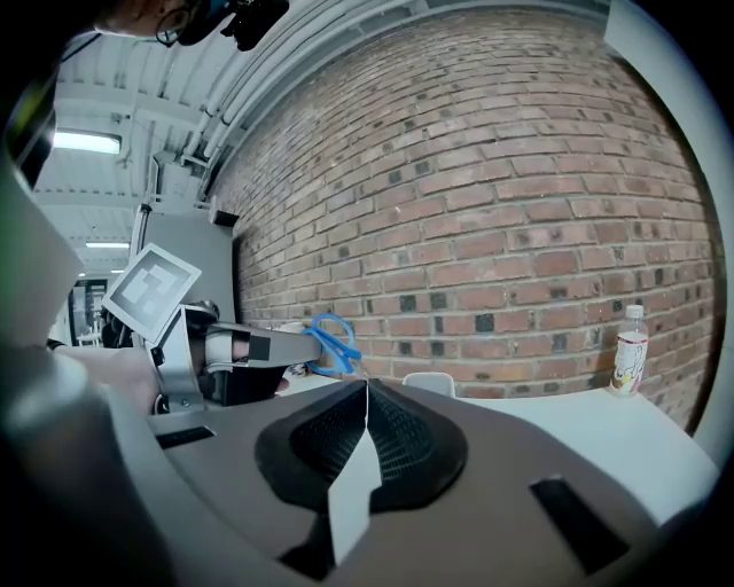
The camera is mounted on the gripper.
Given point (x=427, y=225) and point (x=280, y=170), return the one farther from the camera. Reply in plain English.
Farther: point (x=280, y=170)
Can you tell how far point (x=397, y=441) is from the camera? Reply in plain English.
Looks like 69 millimetres.
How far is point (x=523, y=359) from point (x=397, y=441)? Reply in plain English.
Looks like 400 millimetres.
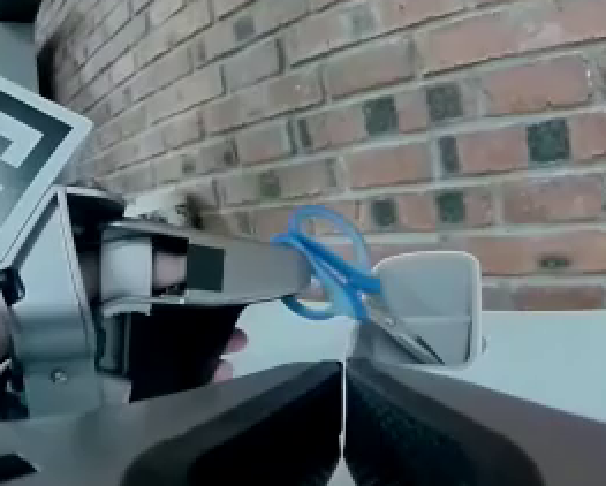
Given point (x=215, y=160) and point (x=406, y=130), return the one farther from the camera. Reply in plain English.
Farther: point (x=215, y=160)
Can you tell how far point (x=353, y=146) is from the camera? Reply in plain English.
Looks like 402 millimetres.
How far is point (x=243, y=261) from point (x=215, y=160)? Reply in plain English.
Looks like 427 millimetres.
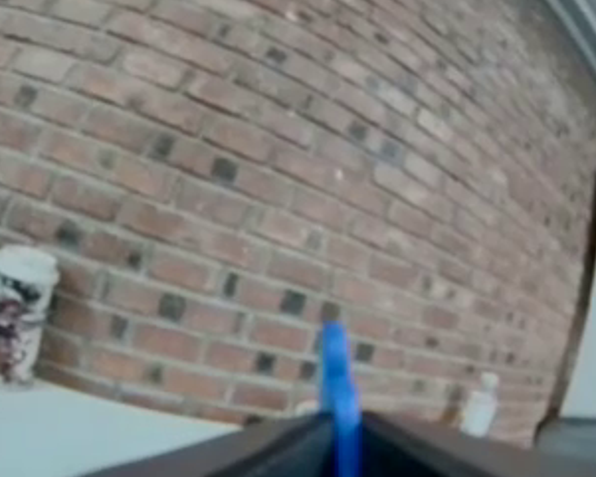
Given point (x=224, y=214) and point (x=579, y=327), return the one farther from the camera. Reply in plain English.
Farther: point (x=579, y=327)
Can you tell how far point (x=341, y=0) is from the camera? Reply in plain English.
Looks like 547 millimetres.
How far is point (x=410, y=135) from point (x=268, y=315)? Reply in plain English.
Looks like 464 millimetres.
